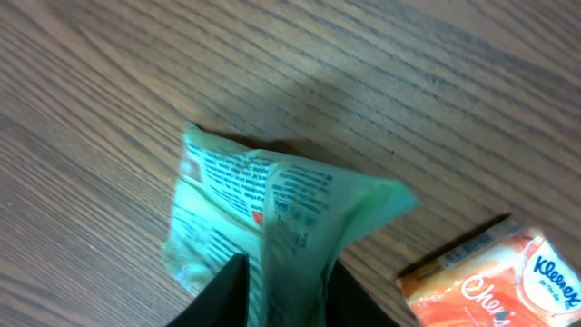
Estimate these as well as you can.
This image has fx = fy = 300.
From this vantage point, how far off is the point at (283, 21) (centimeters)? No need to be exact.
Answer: 16
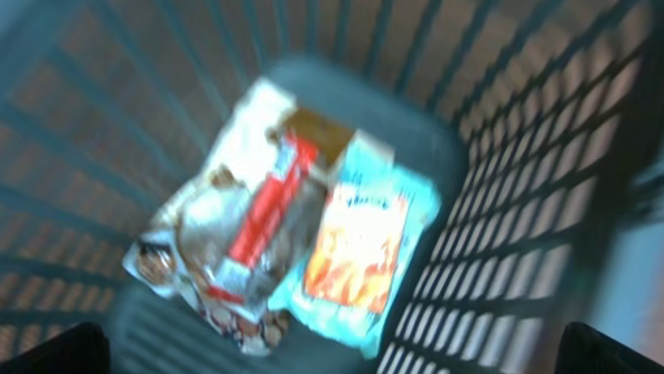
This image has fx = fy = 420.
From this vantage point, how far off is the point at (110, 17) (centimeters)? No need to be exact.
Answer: 23
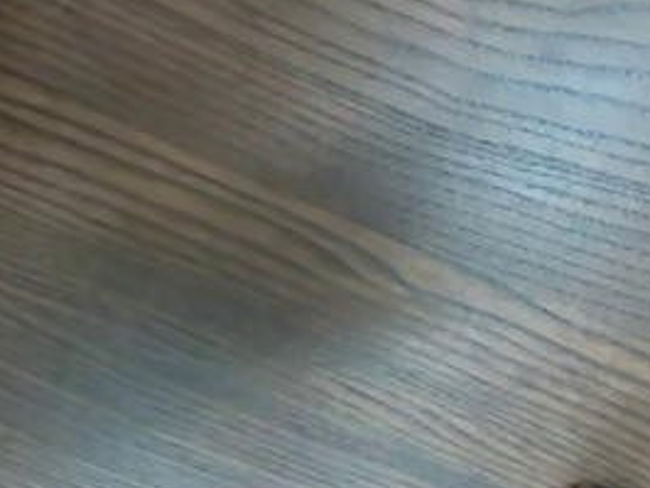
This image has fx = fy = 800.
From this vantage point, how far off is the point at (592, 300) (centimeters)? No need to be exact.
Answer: 28
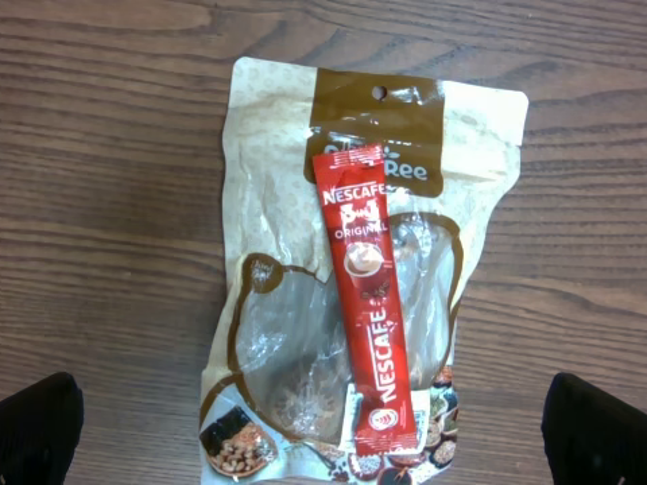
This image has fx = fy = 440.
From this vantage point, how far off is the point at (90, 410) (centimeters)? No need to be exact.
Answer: 25
